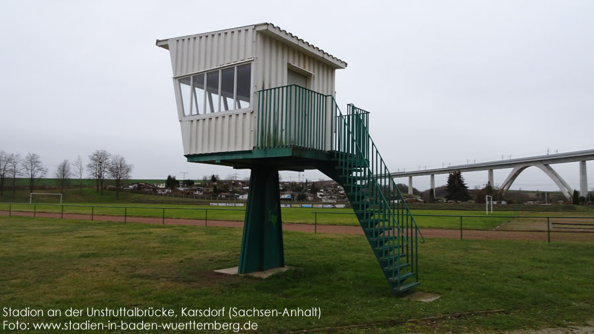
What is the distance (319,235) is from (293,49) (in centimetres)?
1234

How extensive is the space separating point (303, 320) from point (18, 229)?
76.9ft

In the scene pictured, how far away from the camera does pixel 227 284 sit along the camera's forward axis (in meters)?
9.92

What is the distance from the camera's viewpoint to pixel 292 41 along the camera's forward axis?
1041cm

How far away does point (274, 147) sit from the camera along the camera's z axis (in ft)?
30.9

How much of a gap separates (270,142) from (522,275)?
7627 mm

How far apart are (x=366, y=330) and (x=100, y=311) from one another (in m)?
4.79

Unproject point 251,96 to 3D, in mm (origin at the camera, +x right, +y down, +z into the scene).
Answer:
(-1089, -1701, 9766)

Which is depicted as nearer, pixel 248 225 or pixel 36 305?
pixel 36 305

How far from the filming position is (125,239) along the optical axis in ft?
63.4

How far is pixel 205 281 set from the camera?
10312 mm

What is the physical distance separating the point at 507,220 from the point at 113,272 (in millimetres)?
34718

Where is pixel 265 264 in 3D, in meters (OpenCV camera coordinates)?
(-0.89, 2.78, 11.53)

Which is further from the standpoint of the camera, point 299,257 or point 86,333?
point 299,257

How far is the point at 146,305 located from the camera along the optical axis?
7.90 m

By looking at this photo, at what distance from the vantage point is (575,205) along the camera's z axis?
58.6 m

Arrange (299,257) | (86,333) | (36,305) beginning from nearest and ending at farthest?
(86,333), (36,305), (299,257)

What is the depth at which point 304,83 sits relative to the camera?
11.5 meters

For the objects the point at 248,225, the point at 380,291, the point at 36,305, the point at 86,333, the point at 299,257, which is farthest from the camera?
the point at 299,257

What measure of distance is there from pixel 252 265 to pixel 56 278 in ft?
16.4

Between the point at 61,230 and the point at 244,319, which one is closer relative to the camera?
the point at 244,319

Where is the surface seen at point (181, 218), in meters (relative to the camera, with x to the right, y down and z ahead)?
(-10.08, 4.51, 35.50)

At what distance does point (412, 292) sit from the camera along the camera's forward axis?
30.1ft
